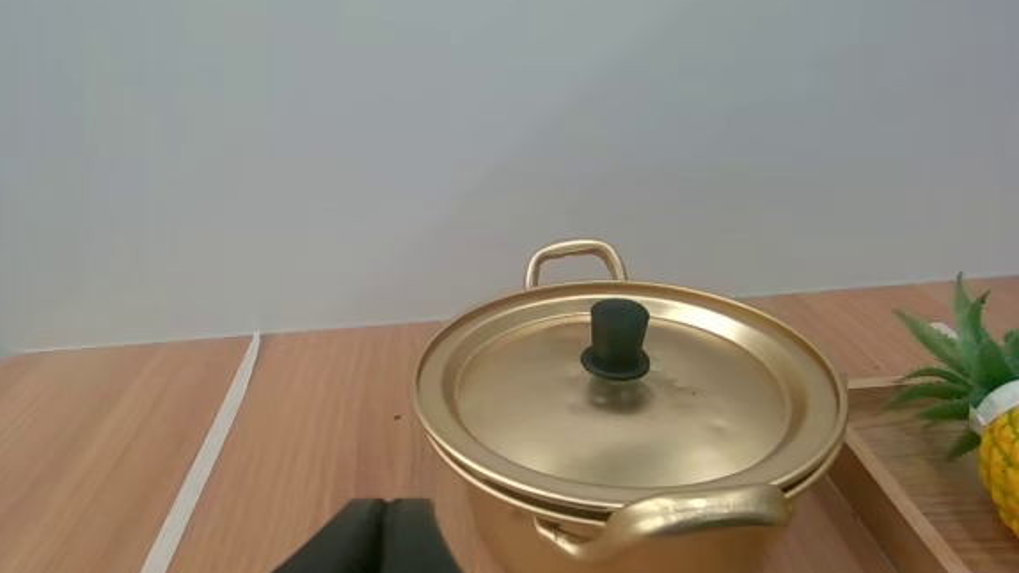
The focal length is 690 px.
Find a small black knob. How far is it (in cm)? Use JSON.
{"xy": [618, 321], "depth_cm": 26.8}
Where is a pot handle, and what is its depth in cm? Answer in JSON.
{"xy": [757, 506], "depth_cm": 19.9}
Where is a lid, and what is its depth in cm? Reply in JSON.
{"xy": [590, 396], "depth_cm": 26.7}
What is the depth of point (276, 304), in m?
0.494
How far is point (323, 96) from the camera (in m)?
0.421
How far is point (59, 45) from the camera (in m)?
0.401
